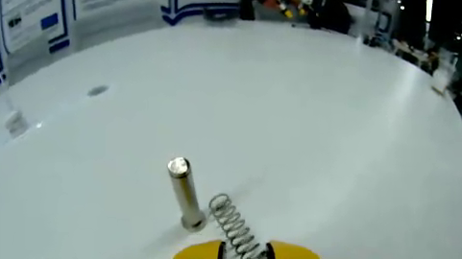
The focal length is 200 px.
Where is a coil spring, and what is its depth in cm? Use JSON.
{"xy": [233, 227], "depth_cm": 12.8}
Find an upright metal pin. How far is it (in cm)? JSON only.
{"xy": [182, 192], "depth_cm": 9.8}
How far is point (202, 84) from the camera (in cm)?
29.1
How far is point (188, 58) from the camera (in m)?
0.387
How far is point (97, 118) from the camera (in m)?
0.216
